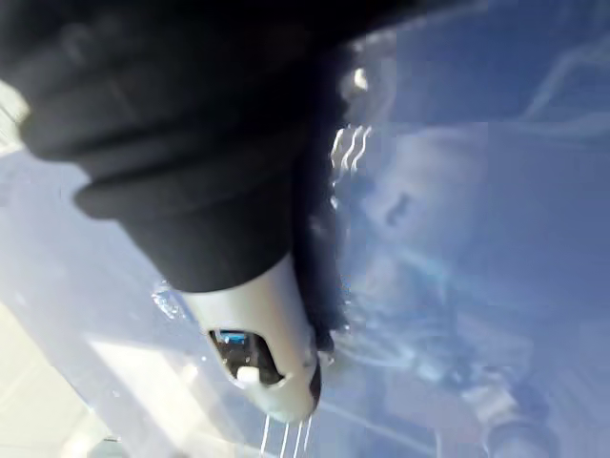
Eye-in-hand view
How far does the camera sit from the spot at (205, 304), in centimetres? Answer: 7.3
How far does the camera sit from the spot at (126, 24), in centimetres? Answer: 4.1
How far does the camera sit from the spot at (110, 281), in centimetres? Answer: 13.5
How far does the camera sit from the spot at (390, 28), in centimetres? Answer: 6.0
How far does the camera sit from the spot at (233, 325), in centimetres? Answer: 7.4
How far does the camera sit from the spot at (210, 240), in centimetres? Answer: 6.4
